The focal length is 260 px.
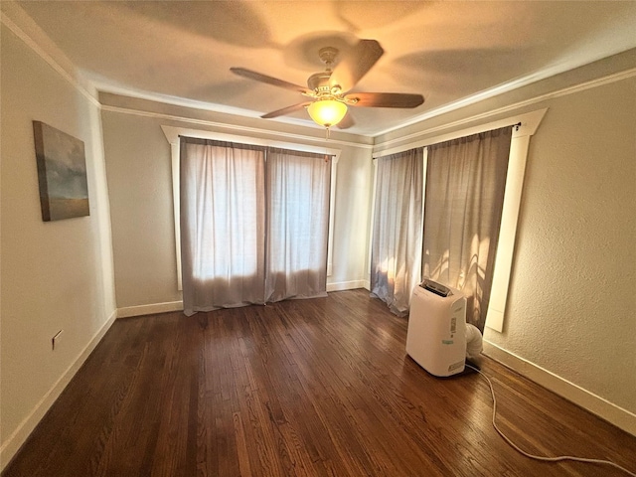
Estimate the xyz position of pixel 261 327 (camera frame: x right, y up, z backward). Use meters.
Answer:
(-0.64, -1.01, -2.90)

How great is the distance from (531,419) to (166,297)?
361cm

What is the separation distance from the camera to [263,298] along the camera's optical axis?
138 inches

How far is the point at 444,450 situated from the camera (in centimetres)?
151

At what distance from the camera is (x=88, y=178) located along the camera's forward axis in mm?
2303

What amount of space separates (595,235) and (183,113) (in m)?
3.89

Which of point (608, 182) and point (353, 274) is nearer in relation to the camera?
point (608, 182)

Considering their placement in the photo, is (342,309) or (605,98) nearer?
(605,98)

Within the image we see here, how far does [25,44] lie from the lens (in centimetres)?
153

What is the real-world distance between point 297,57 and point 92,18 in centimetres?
123

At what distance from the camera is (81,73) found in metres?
2.20

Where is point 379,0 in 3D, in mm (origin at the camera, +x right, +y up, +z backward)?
(308, 1199, -1291)

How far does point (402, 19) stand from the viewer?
142 centimetres

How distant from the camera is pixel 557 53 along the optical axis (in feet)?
5.56

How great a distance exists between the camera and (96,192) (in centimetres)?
248

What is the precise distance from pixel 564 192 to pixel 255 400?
275 cm

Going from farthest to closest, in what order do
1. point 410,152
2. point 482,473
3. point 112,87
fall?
point 410,152 → point 112,87 → point 482,473

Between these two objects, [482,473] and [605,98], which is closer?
[482,473]

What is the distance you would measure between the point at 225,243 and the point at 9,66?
2150 mm

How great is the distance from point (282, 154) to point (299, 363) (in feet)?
8.14

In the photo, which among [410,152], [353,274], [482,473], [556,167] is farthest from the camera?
[353,274]

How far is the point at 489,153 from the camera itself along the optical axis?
235 cm

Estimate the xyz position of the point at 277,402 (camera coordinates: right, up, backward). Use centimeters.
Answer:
(-29, -117, -182)
